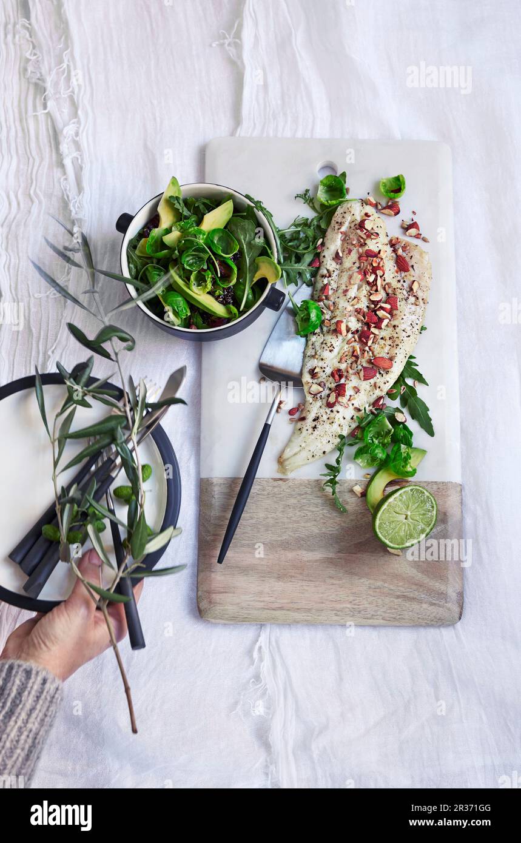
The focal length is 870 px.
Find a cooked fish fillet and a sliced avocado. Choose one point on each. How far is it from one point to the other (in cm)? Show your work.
Cooked fish fillet: at (356, 327), depth ≈ 71.6 cm
Sliced avocado: at (199, 298), depth ≈ 66.8 cm
Gap in the image plane ≈ 12.8 cm
Depth gap = 71.6 − 66.8 = 4.8 cm
Distance = √(gap in the image plane² + depth gap²) = √(12.8² + 4.8²) = 13.7 cm
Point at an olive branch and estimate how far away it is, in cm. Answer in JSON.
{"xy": [103, 436], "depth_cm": 64.0}
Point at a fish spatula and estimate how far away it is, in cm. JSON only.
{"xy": [281, 373], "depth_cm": 72.5}
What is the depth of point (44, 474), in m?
0.671
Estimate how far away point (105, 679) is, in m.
0.733
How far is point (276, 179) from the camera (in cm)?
74.2
